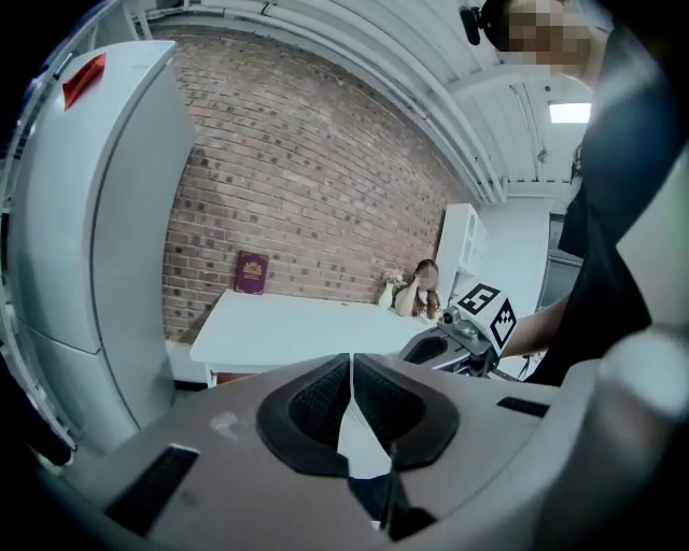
Input: The spot at (314,215) closer than 2 m to the lens? True or false?
Output: true
Input: If I'm looking through this camera, how far away is the desk seen at (291,328)?
Output: 0.609 m
Input: I'd like the distance from the camera to the spot at (363,259).
Output: 1.197 m
